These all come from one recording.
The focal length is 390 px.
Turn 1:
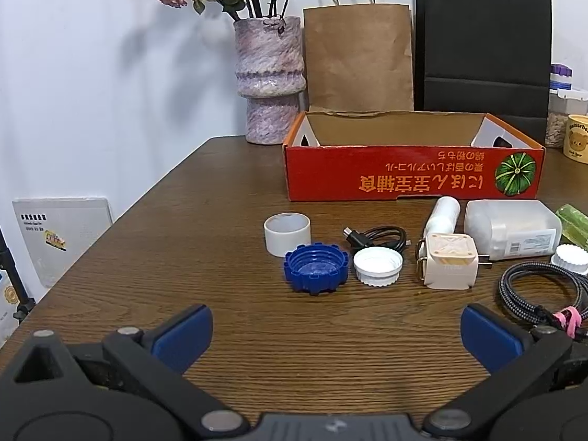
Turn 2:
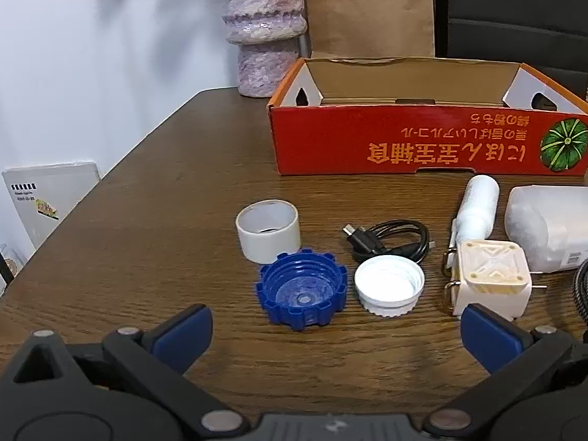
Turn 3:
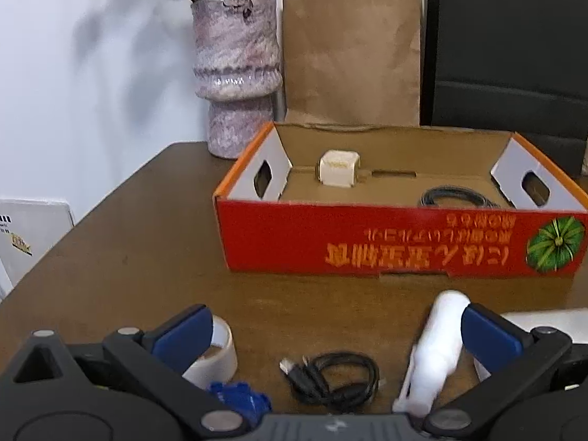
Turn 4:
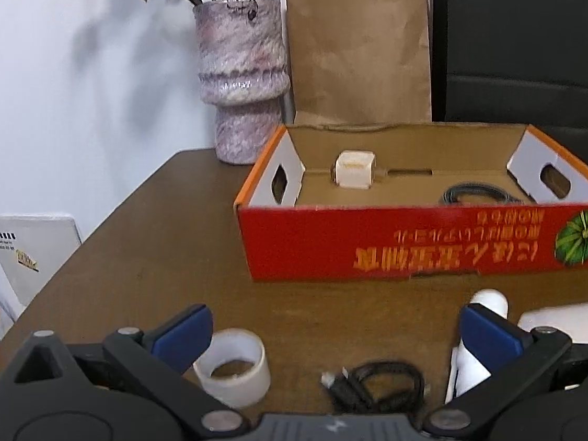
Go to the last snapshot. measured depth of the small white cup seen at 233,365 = 23.6 cm
